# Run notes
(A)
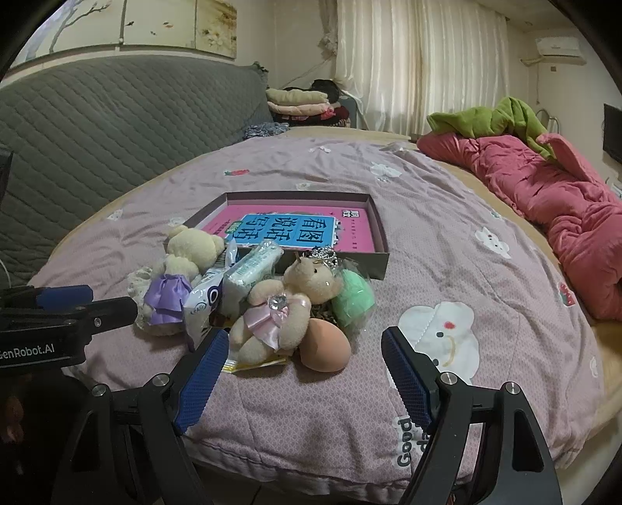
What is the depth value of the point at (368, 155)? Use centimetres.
76.2cm.
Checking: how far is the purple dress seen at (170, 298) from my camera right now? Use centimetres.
It's roughly 18.9cm from the lens.
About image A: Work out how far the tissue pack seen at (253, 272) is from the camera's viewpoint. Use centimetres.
20.8cm or so.
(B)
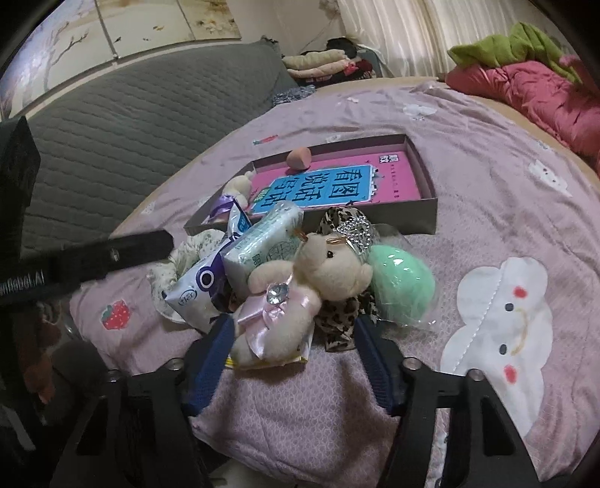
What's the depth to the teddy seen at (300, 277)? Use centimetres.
About 14.2cm from the camera.
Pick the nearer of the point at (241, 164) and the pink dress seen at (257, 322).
The pink dress seen at (257, 322), it seems.
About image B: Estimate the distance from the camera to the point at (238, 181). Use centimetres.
Roughly 31.4cm from the viewpoint.
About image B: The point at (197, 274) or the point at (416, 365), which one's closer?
It looks like the point at (416, 365) is nearer.
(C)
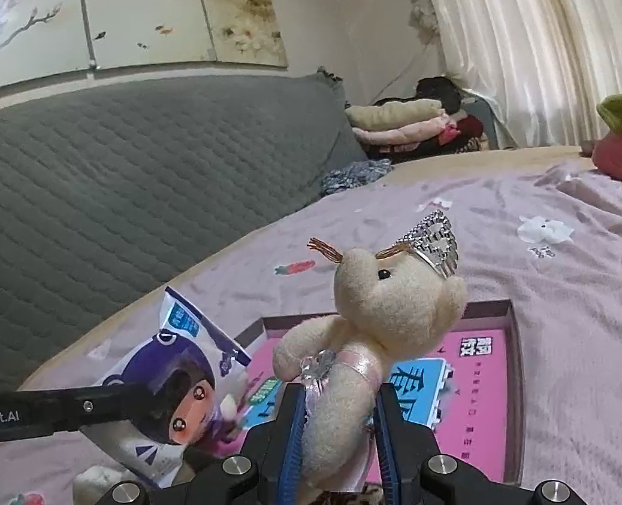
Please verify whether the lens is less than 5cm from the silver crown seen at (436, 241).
no
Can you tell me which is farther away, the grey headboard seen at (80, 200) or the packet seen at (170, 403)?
I'd go with the grey headboard.
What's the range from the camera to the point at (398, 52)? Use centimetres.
It's about 252.8cm away.
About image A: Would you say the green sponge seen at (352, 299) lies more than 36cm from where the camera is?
no
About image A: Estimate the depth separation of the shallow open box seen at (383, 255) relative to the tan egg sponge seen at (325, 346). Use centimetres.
That's about 8.7cm.
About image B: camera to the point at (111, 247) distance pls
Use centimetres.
Maybe 8.7cm.
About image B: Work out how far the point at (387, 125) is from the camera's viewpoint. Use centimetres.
Around 39.3cm.
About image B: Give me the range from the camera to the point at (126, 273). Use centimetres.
I'd say 32.3cm.
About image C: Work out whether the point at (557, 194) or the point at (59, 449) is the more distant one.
The point at (557, 194) lies farther out.
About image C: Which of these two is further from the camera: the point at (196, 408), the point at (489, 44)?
the point at (489, 44)
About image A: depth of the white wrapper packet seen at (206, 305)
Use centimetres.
Looks like 18.3cm.
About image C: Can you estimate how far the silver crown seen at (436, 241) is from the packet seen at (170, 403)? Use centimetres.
My estimate is 16.0cm.
